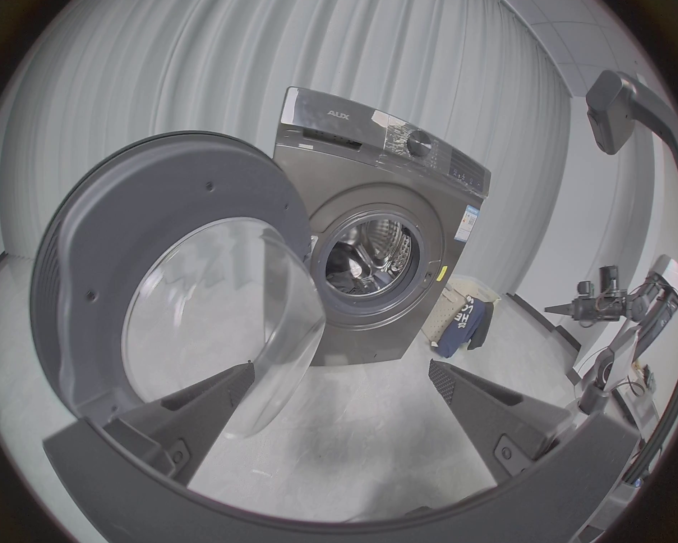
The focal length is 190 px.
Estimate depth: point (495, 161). 93.5 centimeters
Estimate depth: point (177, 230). 12.1 centimeters
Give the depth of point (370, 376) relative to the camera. 70.8 centimeters
